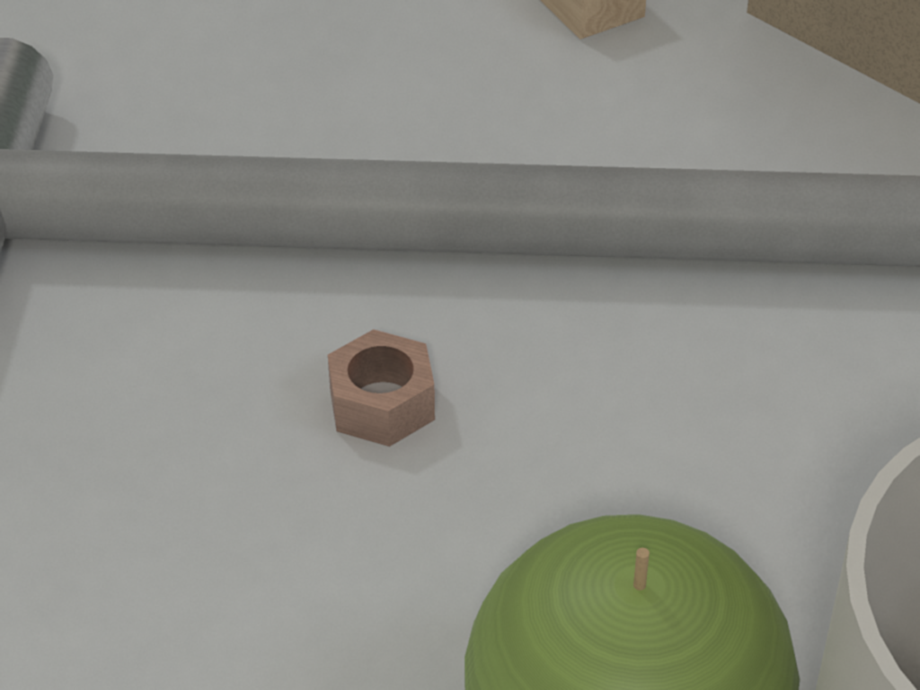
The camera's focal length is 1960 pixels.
1. What's the camera depth reading for the nut at 381,367? No need to be exact. Spell it out.
Fifty-one centimetres
2. Tell me which of the surface at 355,124 and the surface at 417,402 sits nearer to the lens.
The surface at 417,402
3. Which sits further from the lens, the surface at 533,561 or the surface at 245,55?
The surface at 245,55
4. What distance separates the surface at 817,201 from the nut at 381,367? No need to be exact. Spell it out.
Thirteen centimetres
5. Distance of the surface at 765,216 from the lens? No need to be exact. Spell it out.
Fifty-three centimetres
6. the depth at the surface at 817,201? No need to be exact. Spell it out.
Fifty-three centimetres
7. Could you estimate how far the surface at 184,171 is from the camera? No need to be exact. Spell it out.
Fifty-four centimetres
